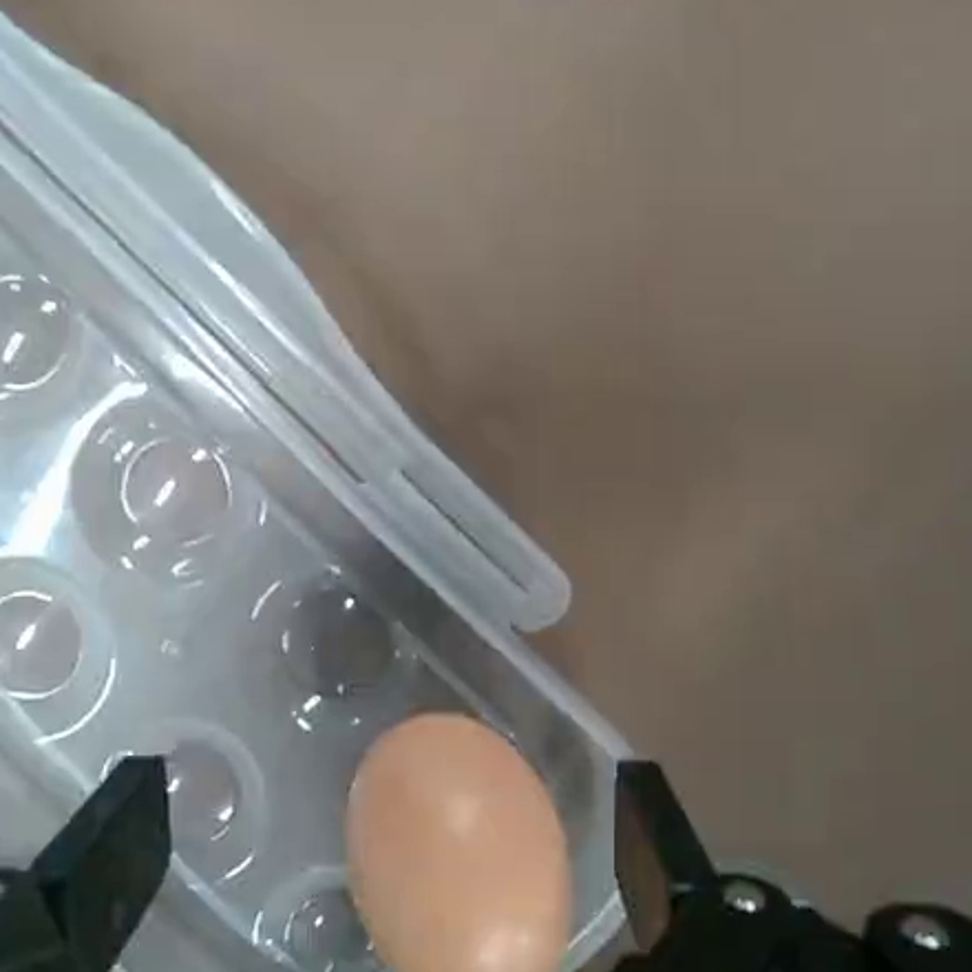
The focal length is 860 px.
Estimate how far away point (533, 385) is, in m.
0.18
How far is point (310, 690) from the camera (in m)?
0.19
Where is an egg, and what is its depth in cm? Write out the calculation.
Pixel: (460, 856)
Edge pixels: (350, 867), (568, 867)
Apparent span = 568 - 350 = 218 px
Actual span ≈ 4.2 cm
Depth = focal length · actual span / apparent span = 860 · 4.2 / 218 = 16.6 cm
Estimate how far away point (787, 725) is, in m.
0.19
